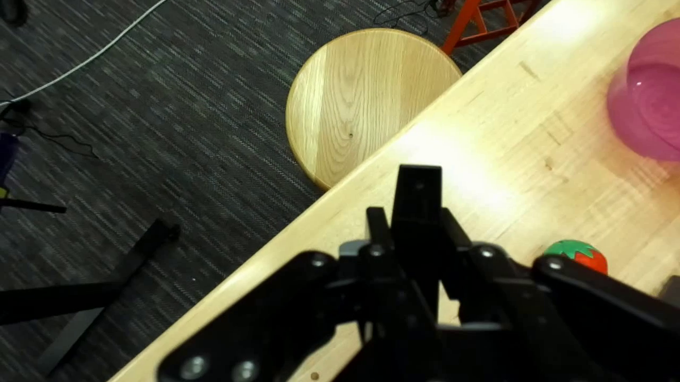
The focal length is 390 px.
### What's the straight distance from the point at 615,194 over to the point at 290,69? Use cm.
My estimate is 132.4cm.

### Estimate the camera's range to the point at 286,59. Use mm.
Roughly 1505mm.

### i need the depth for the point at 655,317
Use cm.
Close to 9.6cm.

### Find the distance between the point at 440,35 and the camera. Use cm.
The depth is 151.0cm.

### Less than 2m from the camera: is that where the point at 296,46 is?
Yes

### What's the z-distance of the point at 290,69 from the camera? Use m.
It's about 1.497m away.

